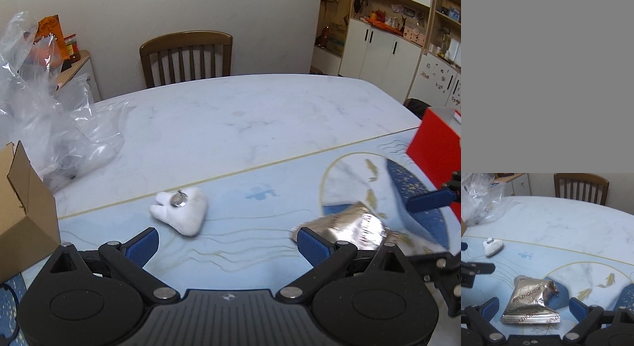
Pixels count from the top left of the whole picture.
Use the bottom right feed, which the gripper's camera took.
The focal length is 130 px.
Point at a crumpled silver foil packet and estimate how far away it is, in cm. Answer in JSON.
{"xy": [532, 303], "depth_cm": 18.2}
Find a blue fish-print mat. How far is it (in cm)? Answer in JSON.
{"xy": [589, 272], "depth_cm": 25.0}
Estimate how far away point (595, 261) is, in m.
0.265
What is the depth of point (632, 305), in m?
0.191
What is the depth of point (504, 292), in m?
0.242
